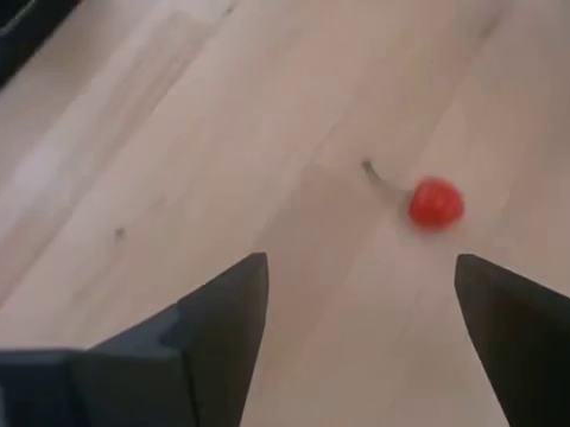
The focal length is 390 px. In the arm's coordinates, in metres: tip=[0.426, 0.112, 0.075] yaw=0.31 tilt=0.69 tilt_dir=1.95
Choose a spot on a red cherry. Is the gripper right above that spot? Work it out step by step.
Red cherry: pixel (436, 205)
Where the gripper would land: (348, 305)
Gap right in the image ~ 0.041 m
Gap up in the image ~ 0.043 m
Image right, in the arm's axes = (cos(yaw), sin(yaw)) = (cos(0.31), sin(0.31)) = (0.952, 0.305)
Image up, in the arm's axes = (-sin(yaw), cos(yaw)) = (-0.305, 0.952)
Move = gap right * image right + gap up * image up = 0.041 * (0.952, 0.305) + 0.043 * (-0.305, 0.952) = (0.026, 0.053) m
Goal = tip + move = (0.426, 0.112) + (0.026, 0.053) = (0.452, 0.165) m
Length of the move = sqrt(0.026**2 + 0.053**2) = 0.059 m
Lined up (within 0.02 m)? 0.059 >= 0.02, so no
